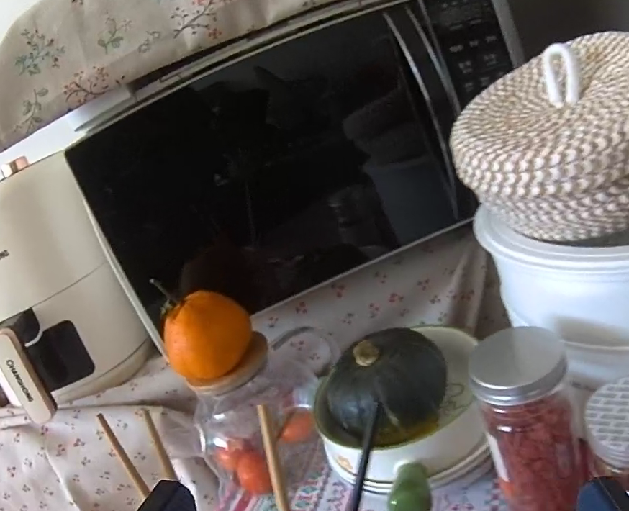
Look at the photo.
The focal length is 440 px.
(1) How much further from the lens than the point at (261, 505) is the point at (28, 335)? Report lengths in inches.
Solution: Approximately 4.1 inches
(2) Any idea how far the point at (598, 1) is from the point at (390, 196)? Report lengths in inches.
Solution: Approximately 14.7 inches
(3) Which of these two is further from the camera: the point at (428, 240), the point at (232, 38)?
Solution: The point at (428, 240)
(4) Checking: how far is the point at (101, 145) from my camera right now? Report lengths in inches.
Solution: Approximately 18.8 inches
